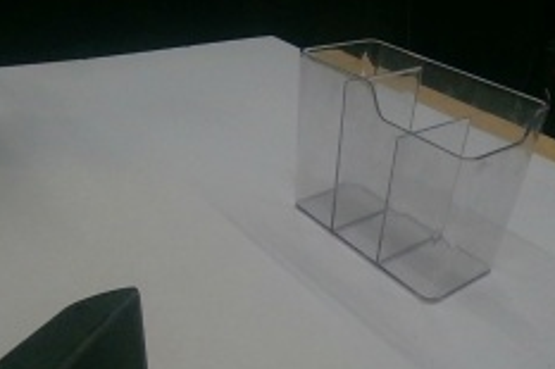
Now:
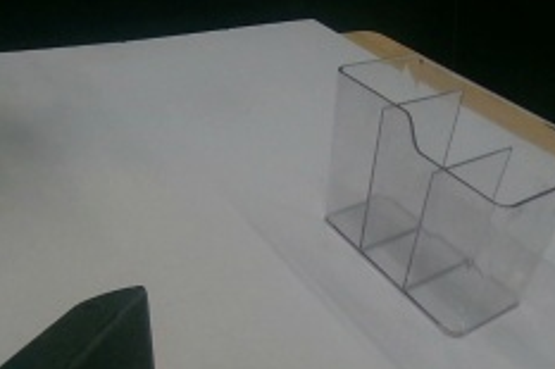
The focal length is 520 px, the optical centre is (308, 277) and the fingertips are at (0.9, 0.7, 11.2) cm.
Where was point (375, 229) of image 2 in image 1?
[344, 212]
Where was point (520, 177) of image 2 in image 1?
[483, 136]
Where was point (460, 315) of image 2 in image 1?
[435, 283]
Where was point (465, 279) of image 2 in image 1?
[436, 251]
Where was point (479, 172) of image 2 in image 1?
[444, 134]
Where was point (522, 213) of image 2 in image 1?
[487, 166]
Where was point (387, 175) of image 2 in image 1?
[353, 157]
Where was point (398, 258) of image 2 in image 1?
[370, 235]
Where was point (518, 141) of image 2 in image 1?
[477, 111]
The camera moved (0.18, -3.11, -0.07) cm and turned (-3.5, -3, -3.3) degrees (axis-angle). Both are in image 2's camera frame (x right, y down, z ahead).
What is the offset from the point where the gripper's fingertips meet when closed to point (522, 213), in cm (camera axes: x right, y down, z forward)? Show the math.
Same point in image 1: (487, 166)
Lens distortion: small
Corrected for the turn = (487, 166) rotated by (3.5, 3, 3.3) degrees = (528, 141)
Parallax in y = 141 - 213 = -72 px
Pixels from centre = 141 - 277 = -136 px
Depth = (focal length * move down - pixels from centre * move ahead) / parallax = (520 * (-3.11) - (-136) * (-0.07)) / (-72) = (-1617.2 - 9.52) / (-72) = -1626.72 / (-72) = 22.6 cm
Right of the camera = (x - centre x) * depth / focal length = (522 - 308) * 22.6 / 520 = 9.3 cm
Down from the camera = (y - centre y) * depth / focal length = (213 - 277) * 22.6 / 520 = -2.8 cm
Offset = (right, down, depth) - fingertips = (9.3, -2.8, 22.6) - (0.9, 0.7, 11.2) = (8.4, -3.5, 11.4) cm
Is that point where the fingertips would close? no
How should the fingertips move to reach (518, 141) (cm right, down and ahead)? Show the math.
Same point in image 1: (477, 111)
Lens distortion: small
Corrected for the turn = (477, 111) rotated by (3.5, 3, 3.3) degrees = (522, 83)
Parallax in y = 83 - 141 = -58 px
Pixels from centre = 83 - 277 = -194 px
Depth = (focal length * move down - pixels from centre * move ahead) / parallax = (520 * (-3.11) - (-194) * (-0.07)) / (-58) = (-1617.2 - 13.58) / (-58) = -1630.78 / (-58) = 28.1 cm
Right of the camera = (x - centre x) * depth / focal length = (518 - 308) * 28.1 / 520 = 11.3 cm
Down from the camera = (y - centre y) * depth / focal length = (141 - 277) * 28.1 / 520 = -7.3 cm
Offset = (right, down, depth) - fingertips = (11.3, -7.3, 28.1) - (0.9, 0.7, 11.2) = (10.4, -8.0, 16.9) cm
Is that point where the fingertips would close? no
